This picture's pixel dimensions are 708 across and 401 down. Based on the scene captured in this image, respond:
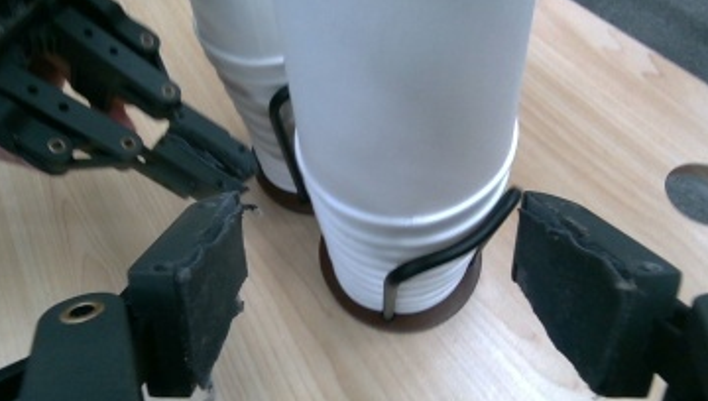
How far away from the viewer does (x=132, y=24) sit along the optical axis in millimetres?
161

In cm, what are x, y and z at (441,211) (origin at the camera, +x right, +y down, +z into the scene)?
(3.1, 0.4, 15.0)

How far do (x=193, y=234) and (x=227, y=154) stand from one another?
10.4 cm

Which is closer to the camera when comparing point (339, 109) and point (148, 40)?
point (339, 109)

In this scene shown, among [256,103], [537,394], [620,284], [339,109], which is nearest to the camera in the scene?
[620,284]

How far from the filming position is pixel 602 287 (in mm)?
72

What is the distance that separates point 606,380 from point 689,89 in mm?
365

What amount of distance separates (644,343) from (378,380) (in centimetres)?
21.2

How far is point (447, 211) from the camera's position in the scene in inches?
5.93

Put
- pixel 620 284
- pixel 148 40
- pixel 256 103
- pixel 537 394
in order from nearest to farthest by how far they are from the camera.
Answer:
pixel 620 284
pixel 148 40
pixel 256 103
pixel 537 394

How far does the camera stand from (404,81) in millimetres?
108

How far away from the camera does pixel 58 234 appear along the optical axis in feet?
1.074

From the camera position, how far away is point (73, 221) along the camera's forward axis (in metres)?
0.332

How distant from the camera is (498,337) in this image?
0.874ft

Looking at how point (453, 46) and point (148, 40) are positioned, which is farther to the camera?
point (148, 40)

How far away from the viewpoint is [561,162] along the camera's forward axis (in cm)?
31.9

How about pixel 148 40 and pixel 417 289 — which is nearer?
pixel 148 40

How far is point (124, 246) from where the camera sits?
31.7 cm

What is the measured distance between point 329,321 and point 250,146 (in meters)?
0.158

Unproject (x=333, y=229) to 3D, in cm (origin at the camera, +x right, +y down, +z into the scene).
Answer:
(-0.9, 1.2, 18.3)

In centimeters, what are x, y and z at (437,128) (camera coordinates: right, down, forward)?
(2.4, -2.0, 12.1)

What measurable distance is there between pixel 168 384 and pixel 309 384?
0.686 feet

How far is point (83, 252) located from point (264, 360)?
0.167 metres
